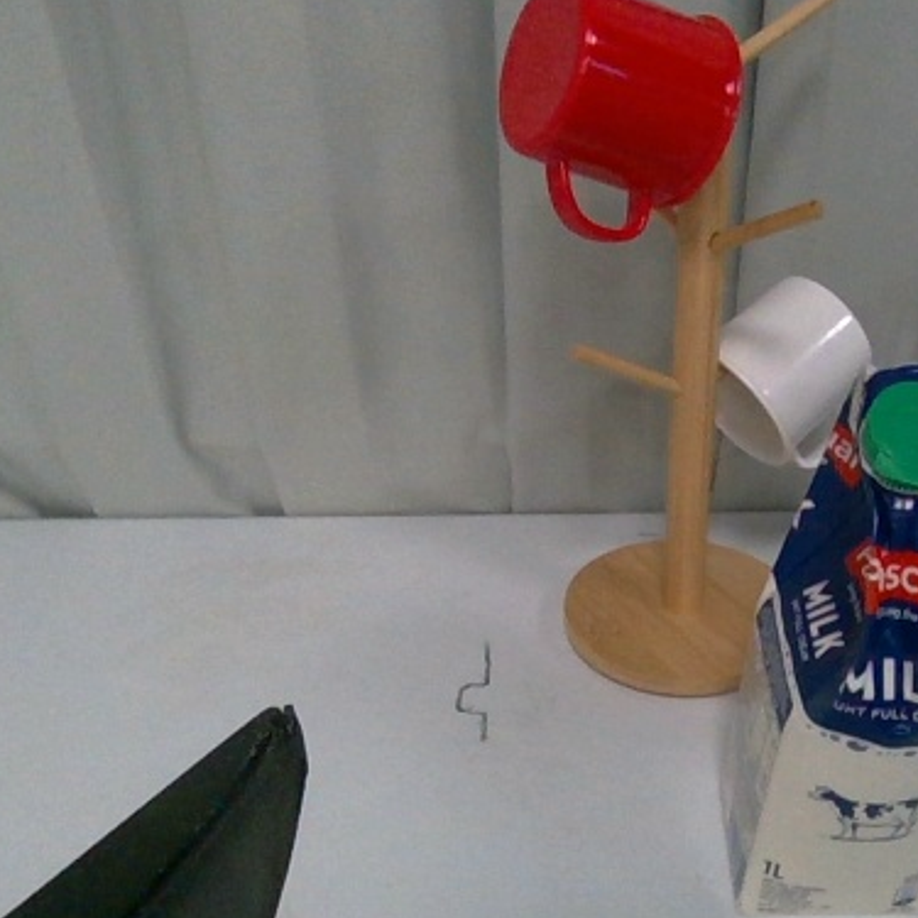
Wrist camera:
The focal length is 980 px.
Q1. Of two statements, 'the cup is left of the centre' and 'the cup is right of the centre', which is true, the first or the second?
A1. the second

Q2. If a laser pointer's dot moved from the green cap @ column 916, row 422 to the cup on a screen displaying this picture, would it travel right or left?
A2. left

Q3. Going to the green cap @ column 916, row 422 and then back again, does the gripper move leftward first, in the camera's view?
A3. no

